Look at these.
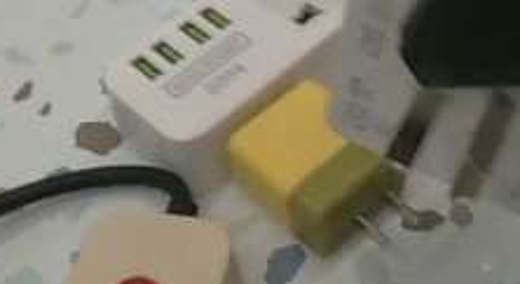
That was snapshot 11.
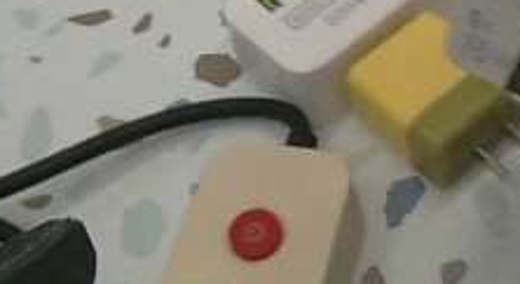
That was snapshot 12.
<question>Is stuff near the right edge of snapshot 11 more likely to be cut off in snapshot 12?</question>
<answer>yes</answer>
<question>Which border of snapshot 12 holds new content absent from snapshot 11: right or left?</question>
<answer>left</answer>
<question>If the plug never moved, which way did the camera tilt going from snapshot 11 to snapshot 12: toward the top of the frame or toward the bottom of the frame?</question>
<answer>toward the bottom of the frame</answer>
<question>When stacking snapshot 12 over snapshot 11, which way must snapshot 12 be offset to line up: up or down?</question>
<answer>down</answer>
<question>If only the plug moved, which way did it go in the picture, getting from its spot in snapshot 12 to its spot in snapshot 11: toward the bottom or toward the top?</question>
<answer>toward the bottom</answer>
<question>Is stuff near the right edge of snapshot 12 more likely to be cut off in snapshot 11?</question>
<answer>no</answer>
